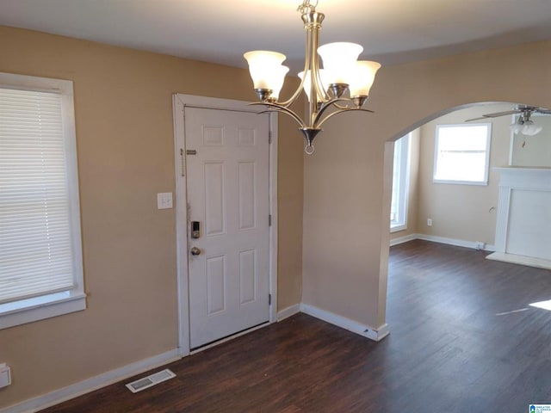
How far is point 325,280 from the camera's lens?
3785mm

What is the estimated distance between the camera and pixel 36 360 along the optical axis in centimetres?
242

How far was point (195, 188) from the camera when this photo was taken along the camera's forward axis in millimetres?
3039

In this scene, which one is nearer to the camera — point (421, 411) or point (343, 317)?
point (421, 411)

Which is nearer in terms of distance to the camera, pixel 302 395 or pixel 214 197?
pixel 302 395

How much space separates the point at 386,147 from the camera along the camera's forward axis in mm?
3211

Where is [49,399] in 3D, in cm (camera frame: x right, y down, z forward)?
(-147, 125, 248)

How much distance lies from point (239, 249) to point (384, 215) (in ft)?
4.26

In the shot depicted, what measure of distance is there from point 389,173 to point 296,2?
189 cm

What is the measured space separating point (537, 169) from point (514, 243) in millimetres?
1198

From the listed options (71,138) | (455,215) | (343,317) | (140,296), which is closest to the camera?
(71,138)

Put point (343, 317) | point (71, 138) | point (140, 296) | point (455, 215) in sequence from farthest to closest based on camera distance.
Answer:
point (455, 215) → point (343, 317) → point (140, 296) → point (71, 138)

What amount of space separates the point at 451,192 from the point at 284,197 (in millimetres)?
4474

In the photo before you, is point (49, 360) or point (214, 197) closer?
point (49, 360)

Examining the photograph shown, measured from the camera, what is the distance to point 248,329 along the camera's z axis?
3.54m

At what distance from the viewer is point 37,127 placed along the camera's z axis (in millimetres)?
2285

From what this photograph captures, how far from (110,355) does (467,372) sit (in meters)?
2.65

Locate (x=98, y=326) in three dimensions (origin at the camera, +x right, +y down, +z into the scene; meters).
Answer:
(-1.23, 0.83, 2.66)

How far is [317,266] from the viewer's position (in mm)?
3846

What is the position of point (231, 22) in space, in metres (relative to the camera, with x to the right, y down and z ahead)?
(-0.24, -0.99, 2.05)

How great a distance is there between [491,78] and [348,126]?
119 centimetres

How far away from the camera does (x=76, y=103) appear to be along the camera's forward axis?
2.42 meters

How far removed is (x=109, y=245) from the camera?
2.64 m
